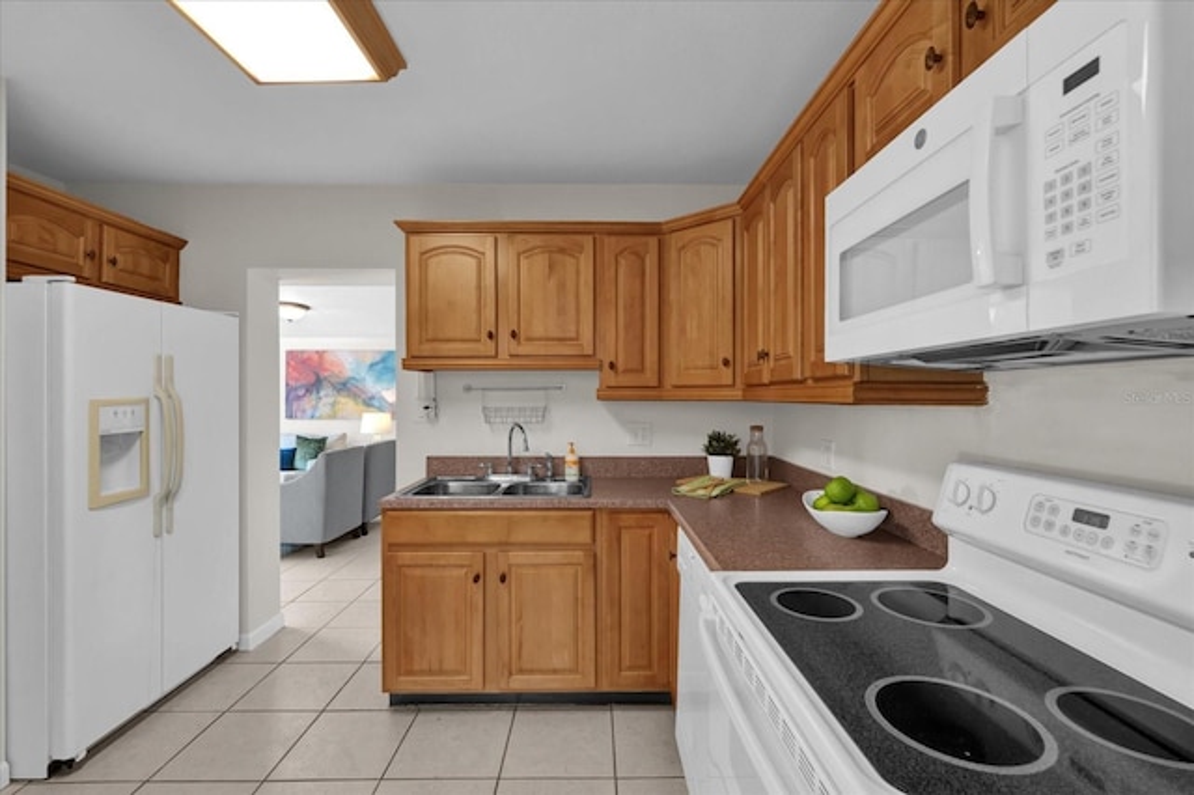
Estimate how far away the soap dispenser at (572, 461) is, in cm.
290.8
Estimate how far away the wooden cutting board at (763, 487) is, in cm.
256.1
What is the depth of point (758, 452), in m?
2.811
